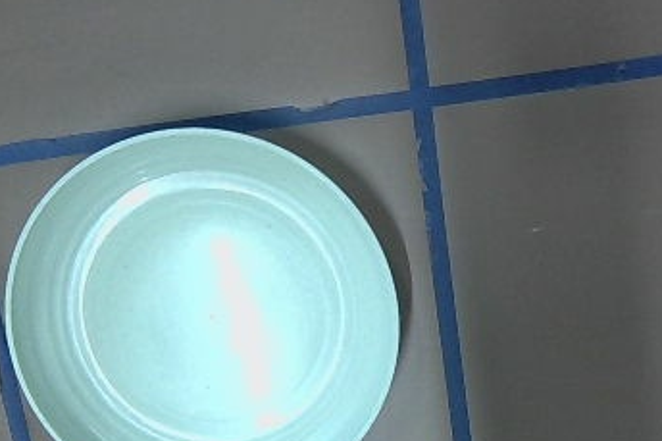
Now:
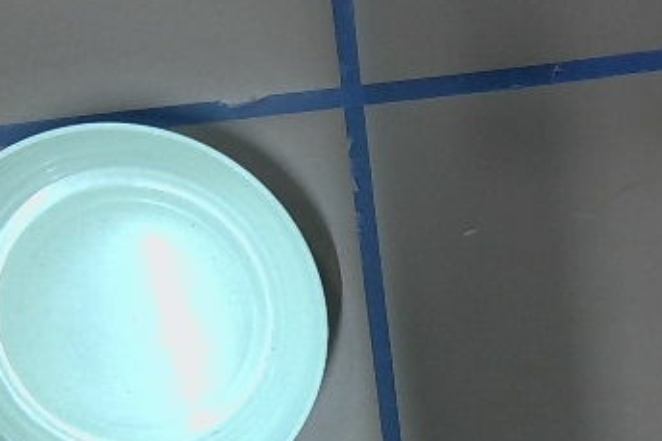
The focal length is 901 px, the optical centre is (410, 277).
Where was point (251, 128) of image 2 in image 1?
[324, 131]
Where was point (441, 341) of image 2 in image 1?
[509, 337]
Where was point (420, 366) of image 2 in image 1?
[488, 362]
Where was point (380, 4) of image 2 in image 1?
[446, 8]
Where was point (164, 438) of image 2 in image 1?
[241, 431]
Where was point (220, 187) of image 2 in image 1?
[294, 189]
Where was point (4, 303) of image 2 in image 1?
[91, 302]
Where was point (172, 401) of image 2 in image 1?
[249, 396]
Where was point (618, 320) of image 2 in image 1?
out of view
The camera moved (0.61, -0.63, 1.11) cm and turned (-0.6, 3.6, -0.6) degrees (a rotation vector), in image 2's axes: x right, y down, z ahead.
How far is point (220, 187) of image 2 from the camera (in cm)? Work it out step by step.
Same point in image 1: (294, 189)
Lens distortion: small
Corrected for the turn = (294, 189) rotated by (0.6, -3.6, 0.6) degrees = (237, 177)
Shift in x = 237 - 220 = 17 px
Pixels from centre = 237 - 410 = -173 px
Depth = (focal length * move right - pixels from centre * move ahead) / shift = (901 * 0.61 - (-173) * 1.11) / 17 = (549.61 - (-192.03)) / 17 = 741.64 / 17 = 43.6 cm
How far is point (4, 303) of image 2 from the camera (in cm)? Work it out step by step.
Same point in image 1: (91, 302)
Lens distortion: small
Corrected for the turn = (91, 302) rotated by (0.6, -3.6, 0.6) degrees = (26, 289)
Shift in x = 26 - 4 = 22 px
Pixels from centre = 26 - 410 = -384 px
Depth = (focal length * move right - pixels from centre * move ahead) / shift = (901 * 0.61 - (-384) * 1.11) / 22 = (549.61 - (-426.24)) / 22 = 975.85 / 22 = 44.4 cm
